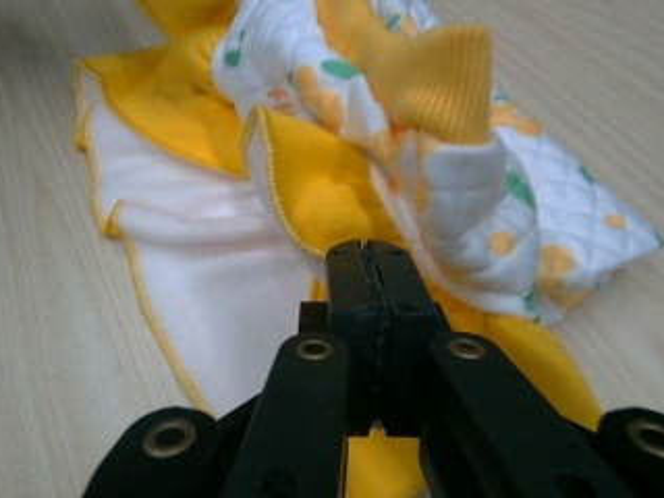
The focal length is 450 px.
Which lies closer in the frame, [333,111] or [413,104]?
[413,104]

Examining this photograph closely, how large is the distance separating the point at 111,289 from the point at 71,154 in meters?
0.08

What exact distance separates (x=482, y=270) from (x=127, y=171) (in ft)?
0.51

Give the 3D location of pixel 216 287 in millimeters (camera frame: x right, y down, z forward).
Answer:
(-44, 15, 171)

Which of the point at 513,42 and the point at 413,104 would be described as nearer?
the point at 413,104

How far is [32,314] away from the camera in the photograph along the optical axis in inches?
6.67

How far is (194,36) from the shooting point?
21.2 centimetres

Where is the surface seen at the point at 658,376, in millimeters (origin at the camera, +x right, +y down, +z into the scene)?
(112, 44, 155)

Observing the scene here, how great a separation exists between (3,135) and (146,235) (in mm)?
100

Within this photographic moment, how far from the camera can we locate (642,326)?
0.537ft

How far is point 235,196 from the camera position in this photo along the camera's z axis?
0.19m

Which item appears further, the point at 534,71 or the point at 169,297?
the point at 534,71

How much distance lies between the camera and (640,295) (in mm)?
169

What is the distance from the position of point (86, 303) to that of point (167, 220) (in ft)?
0.14

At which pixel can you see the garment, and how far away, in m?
[198,250], 0.179 m

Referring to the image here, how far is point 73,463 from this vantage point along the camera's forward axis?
5.71 inches

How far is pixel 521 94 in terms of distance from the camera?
218mm

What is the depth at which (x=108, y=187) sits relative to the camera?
0.640ft
